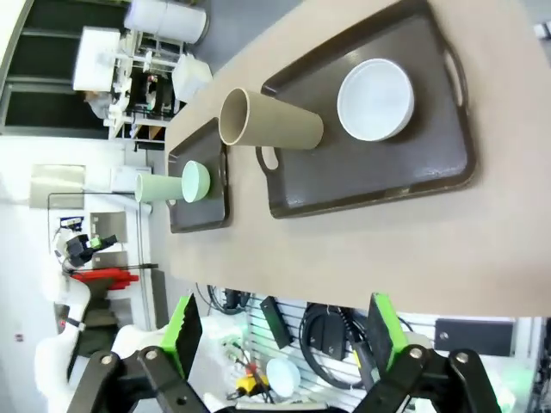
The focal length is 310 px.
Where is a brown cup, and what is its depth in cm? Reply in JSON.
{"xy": [255, 120], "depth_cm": 41.7}
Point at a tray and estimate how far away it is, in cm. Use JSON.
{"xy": [349, 172], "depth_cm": 48.3}
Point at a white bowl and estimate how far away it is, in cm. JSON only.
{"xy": [375, 101], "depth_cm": 42.6}
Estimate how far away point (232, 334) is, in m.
0.972
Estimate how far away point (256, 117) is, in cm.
41.8
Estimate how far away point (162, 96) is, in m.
2.729
